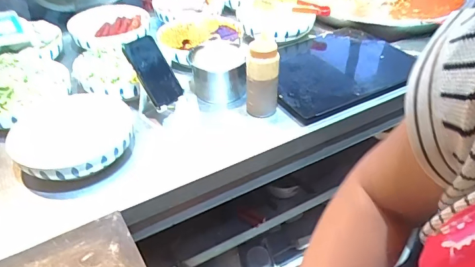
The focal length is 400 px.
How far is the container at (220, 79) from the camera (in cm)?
93.6
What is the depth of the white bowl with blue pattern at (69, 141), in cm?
77.9
